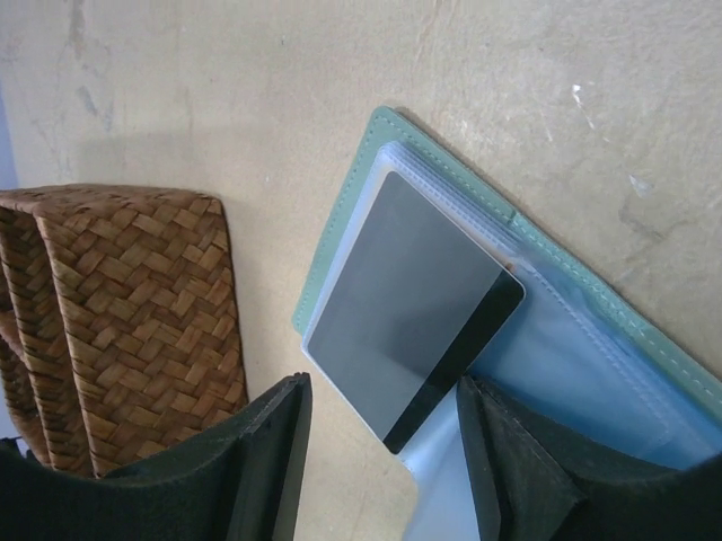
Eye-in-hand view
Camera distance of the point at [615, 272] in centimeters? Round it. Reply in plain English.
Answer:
Estimated at 12 cm.
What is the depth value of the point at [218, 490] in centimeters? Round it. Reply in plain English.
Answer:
That's 7 cm.
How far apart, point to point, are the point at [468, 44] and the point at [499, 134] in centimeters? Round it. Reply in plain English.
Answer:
I get 3 cm.
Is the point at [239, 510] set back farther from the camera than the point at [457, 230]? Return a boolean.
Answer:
false
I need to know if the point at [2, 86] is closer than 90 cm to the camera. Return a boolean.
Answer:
true
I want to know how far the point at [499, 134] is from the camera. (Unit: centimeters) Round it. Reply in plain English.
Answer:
That's 13 cm.
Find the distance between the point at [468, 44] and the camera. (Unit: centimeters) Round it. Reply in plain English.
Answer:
I'd estimate 14 cm.
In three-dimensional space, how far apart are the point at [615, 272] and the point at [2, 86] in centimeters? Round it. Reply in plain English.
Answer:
Roughly 66 cm in a straight line.
